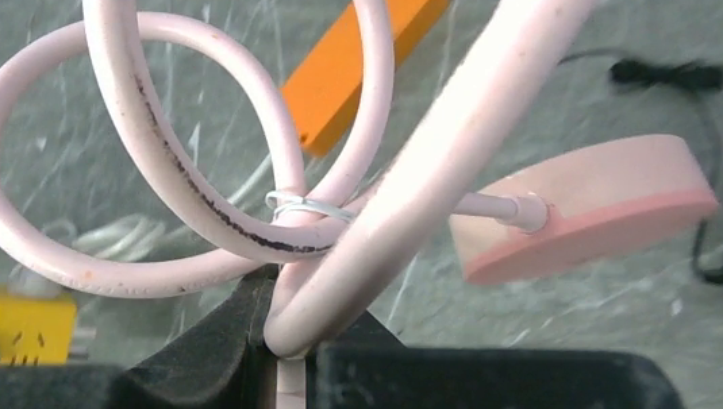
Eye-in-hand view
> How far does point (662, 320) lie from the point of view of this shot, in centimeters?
34.9 cm
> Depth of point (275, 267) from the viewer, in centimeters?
12.9 cm
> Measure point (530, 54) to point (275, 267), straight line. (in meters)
0.079 m
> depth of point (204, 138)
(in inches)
19.0 in
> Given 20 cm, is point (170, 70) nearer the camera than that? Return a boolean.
false
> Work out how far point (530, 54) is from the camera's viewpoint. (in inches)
2.6 in
